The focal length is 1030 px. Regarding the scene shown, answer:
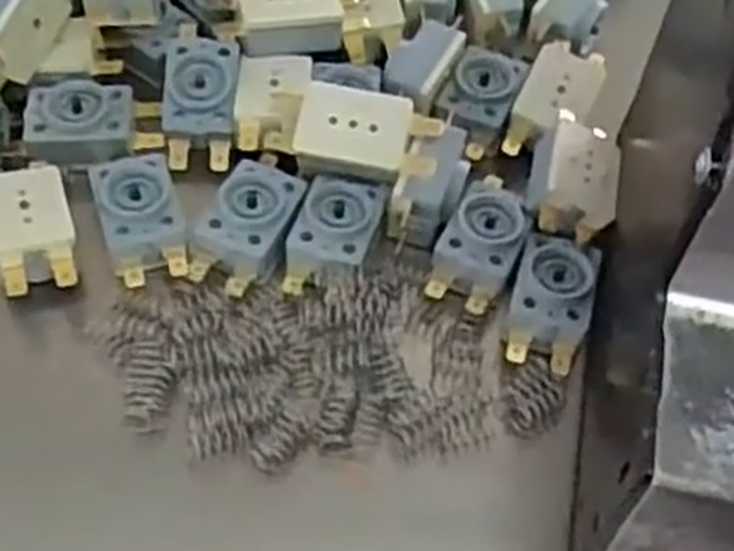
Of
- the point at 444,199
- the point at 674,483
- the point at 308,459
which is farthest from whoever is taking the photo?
the point at 444,199

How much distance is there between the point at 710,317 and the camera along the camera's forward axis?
0.26 meters

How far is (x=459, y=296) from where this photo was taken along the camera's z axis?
0.35 metres

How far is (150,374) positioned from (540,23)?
209 mm

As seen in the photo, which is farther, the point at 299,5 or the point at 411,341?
the point at 299,5

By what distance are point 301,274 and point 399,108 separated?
66 mm

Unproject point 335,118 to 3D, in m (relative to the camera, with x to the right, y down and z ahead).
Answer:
(-0.011, -0.053, 0.351)

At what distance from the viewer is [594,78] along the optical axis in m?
0.39

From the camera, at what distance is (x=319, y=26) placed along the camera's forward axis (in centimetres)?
38.9

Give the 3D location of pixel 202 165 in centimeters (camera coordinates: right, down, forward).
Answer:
(-6.0, -4.0, 38.0)

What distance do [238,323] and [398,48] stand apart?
5.13 inches

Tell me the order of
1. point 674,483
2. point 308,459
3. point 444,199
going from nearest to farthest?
point 674,483 → point 308,459 → point 444,199

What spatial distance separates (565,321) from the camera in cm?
33.4

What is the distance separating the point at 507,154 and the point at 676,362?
14.9 cm

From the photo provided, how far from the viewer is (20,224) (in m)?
0.34

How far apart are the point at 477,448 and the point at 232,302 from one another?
0.307 feet

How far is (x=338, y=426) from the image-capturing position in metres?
0.32

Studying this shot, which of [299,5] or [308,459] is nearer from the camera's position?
[308,459]

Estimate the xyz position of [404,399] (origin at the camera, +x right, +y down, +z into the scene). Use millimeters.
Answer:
(12, 39, 323)

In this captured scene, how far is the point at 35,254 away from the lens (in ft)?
1.09

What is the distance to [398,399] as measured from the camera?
323 millimetres

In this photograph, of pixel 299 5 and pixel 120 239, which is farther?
pixel 299 5

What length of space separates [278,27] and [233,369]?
13.6cm
